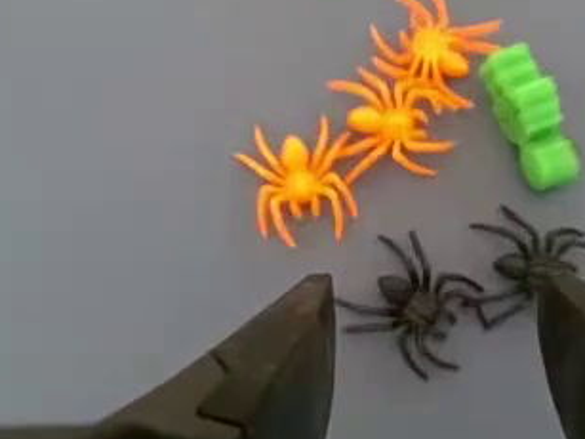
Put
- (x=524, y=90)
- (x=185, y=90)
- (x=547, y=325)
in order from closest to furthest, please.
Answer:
(x=547, y=325) → (x=524, y=90) → (x=185, y=90)

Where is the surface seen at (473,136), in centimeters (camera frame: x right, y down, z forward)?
(4.6, -2.1, 15.3)

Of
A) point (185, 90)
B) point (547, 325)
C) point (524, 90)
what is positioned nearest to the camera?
point (547, 325)

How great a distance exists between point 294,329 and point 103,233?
3.46 inches

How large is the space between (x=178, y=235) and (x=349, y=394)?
56 millimetres

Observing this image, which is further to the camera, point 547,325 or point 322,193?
point 322,193

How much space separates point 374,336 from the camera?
0.470 ft

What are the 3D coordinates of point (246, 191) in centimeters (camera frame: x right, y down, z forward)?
(-1.1, -0.7, 15.6)

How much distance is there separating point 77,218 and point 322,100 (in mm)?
67

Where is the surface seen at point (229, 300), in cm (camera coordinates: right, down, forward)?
(-1.4, 1.9, 14.9)

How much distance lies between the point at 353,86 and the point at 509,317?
0.069 meters

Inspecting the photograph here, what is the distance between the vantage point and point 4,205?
162 millimetres

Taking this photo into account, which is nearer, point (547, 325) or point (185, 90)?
point (547, 325)

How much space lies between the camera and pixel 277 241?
0.498 ft

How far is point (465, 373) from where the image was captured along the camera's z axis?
138 millimetres

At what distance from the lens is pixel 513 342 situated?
13.9cm

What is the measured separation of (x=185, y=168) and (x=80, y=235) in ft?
0.096

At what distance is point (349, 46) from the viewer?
164 mm

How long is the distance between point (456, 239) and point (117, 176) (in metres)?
0.085

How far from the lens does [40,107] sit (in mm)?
168

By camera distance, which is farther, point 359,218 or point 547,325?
point 359,218

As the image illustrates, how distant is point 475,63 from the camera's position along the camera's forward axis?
0.158m

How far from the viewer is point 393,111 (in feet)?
0.505
